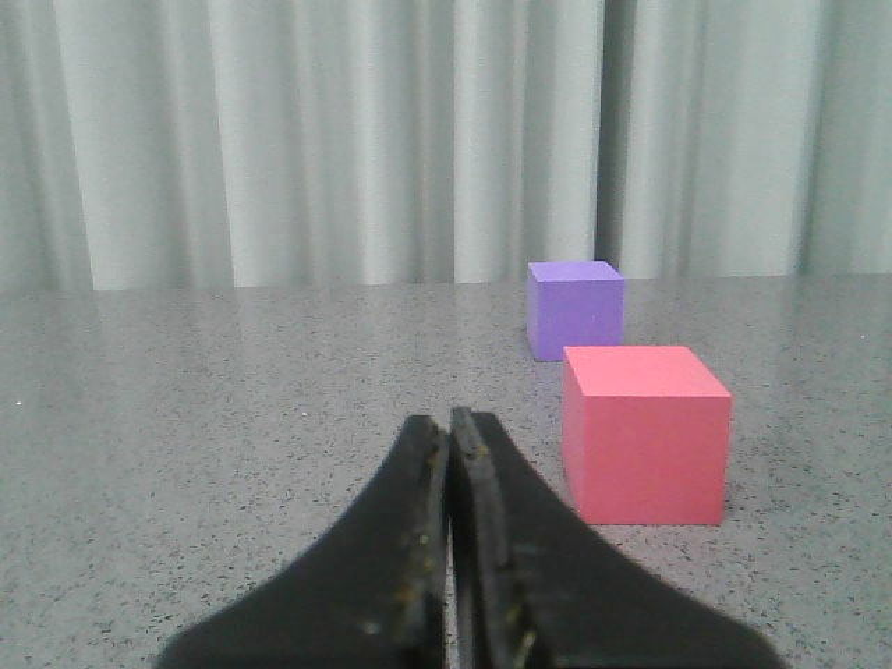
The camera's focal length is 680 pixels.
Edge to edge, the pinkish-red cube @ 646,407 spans 7.4 centimeters.
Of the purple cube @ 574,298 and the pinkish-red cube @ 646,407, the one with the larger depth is the purple cube.
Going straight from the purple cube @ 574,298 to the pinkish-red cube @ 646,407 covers 20.1 centimeters.
